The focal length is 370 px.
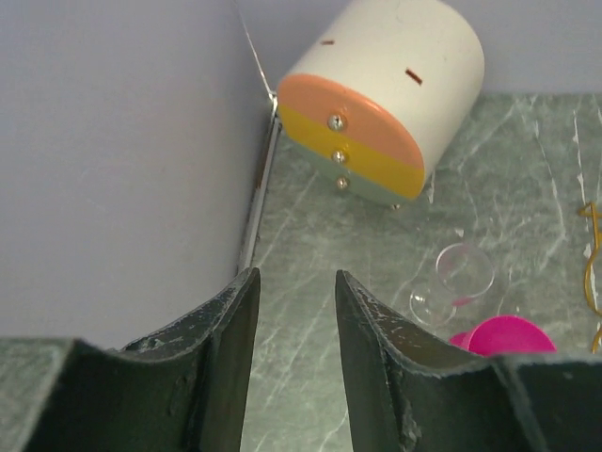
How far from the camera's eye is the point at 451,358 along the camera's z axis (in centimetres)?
7.3

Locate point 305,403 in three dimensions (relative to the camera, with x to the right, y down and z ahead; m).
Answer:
(0.008, 0.252, 0.528)

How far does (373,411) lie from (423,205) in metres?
0.55

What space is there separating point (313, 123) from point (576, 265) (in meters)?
0.43

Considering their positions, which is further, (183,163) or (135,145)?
(183,163)

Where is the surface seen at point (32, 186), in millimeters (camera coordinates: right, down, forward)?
(-190, -30, 259)

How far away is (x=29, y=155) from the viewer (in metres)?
0.26

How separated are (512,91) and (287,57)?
402mm

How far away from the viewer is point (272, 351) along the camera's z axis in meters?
0.56

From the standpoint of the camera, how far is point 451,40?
419 millimetres

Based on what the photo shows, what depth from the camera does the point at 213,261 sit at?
1.796ft

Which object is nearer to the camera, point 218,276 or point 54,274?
point 54,274

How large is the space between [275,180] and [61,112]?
16.16 inches

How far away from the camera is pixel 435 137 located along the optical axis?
1.416 feet

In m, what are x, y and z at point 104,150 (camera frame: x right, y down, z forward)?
(-0.172, -0.069, 0.322)

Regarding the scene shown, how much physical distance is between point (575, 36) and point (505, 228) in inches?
11.52

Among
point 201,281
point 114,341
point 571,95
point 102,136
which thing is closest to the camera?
point 102,136

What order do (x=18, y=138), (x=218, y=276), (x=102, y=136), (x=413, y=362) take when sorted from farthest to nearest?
1. (x=218, y=276)
2. (x=102, y=136)
3. (x=18, y=138)
4. (x=413, y=362)

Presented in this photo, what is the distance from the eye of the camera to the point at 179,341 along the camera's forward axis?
0.261ft

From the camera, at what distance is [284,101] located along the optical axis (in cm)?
48.4

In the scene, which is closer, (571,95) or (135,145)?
(135,145)

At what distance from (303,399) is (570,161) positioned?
558 millimetres

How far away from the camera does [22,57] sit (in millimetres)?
245
